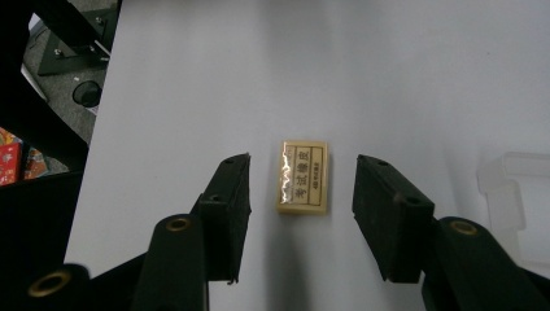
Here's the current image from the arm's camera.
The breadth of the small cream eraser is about 22mm.
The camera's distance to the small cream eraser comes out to 125mm.
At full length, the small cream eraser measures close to 33mm.
